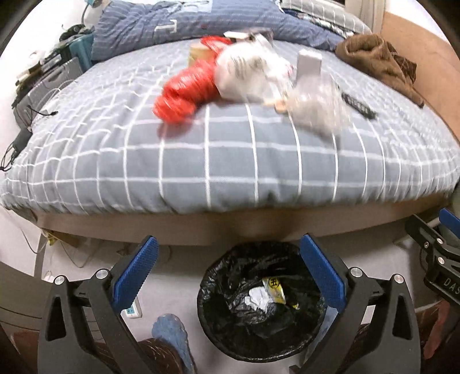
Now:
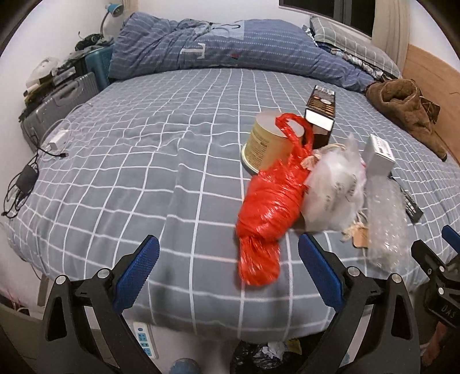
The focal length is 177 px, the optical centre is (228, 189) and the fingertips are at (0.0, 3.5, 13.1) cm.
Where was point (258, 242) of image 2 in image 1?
[175, 96]
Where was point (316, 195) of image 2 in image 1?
[222, 67]
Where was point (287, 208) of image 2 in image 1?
[199, 77]
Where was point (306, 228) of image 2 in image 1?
[223, 96]
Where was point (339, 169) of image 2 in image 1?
[244, 51]
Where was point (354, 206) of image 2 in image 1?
[275, 87]
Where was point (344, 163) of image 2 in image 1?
[250, 49]
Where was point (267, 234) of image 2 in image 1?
[182, 91]
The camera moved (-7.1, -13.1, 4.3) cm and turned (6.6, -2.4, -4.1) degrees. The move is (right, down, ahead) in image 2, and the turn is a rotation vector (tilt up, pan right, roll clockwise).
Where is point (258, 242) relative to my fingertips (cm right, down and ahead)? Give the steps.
Same point in image 1: (175, 96)
Lens distortion: too large to triangulate
Estimated depth: about 14.2 cm
Right of the camera: about 2.5 cm
Down from the camera: about 4.5 cm
From the fingertips = (right, down, depth) - fingertips = (2.5, 4.5, 14.2) - (0.0, 3.5, 13.1) = (2.5, 1.0, 1.1) cm
Would closing now pinch that exact spot? maybe
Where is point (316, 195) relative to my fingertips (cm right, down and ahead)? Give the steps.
Same point in image 1: (222, 67)
Lens distortion: too large to triangulate
Estimated depth: about 14.8 cm
Right of the camera: about 8.0 cm
Down from the camera: about 0.6 cm
From the fingertips = (right, down, depth) - fingertips = (8.0, 0.6, 14.8) - (0.0, 3.5, 13.1) = (8.0, -2.9, 1.7) cm
Would closing now pinch that exact spot? no
